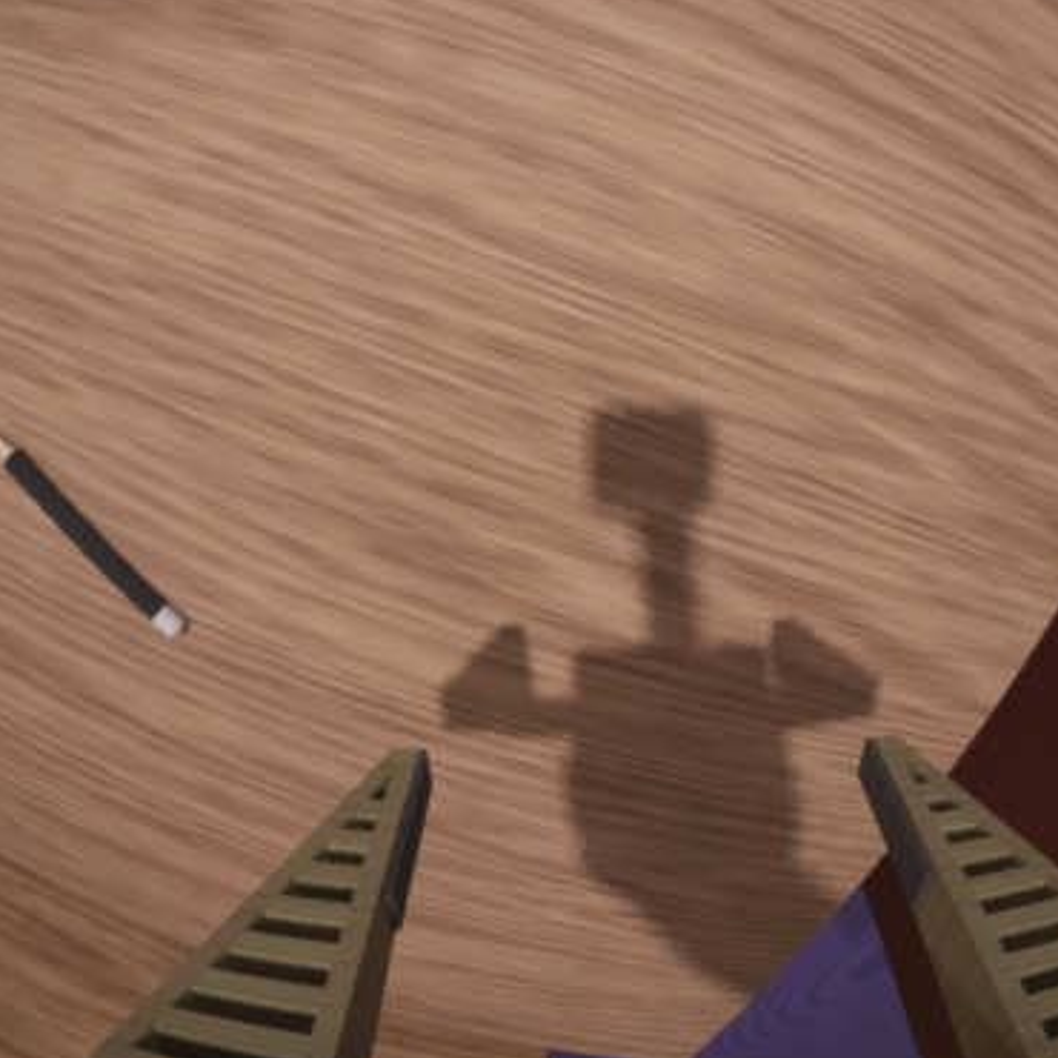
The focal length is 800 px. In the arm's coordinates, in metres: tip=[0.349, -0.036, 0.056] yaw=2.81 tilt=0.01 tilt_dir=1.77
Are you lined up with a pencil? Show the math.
Pencil: pixel (90, 539)
Spot straight below the gripper: (619, 495)
Offset right in the image ≈ -0.174 m
Offset up in the image ≈ -0.014 m
Image right, in the arm's axes = (cos(yaw), sin(yaw)) = (cos(2.81), sin(2.81)) = (-0.946, 0.326)
Image up, in the arm's axes = (-sin(yaw), cos(yaw)) = (-0.326, -0.946)
Move = offset right * image right + offset up * image up = -0.174 * (-0.946, 0.326) + (-0.014) * (-0.326, -0.946) = (0.169, -0.043) m
New position = tip + move = (0.349, -0.036) + (0.169, -0.043) = (0.518, -0.079) m
Distance to move = sqrt(0.169^2 + (-0.043)^2) = 0.174 m
Lined up (within 0.02 m)? 0.174 >= 0.02, so no
